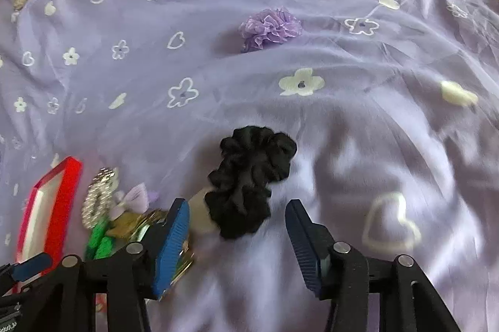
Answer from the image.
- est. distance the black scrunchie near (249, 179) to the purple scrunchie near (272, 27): 0.186 m
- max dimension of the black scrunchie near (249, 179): 0.085 m
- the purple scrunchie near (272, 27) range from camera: 0.243 m
